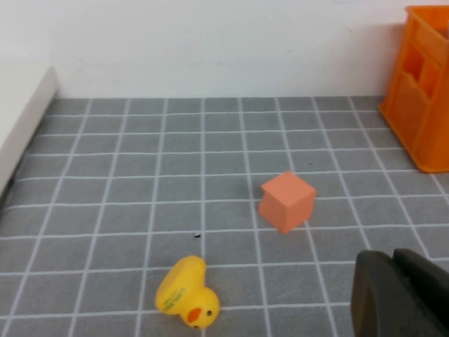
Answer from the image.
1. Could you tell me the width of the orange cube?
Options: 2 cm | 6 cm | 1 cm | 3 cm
6 cm
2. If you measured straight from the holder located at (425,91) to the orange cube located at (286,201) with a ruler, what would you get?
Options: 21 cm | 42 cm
21 cm
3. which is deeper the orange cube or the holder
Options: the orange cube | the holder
the holder
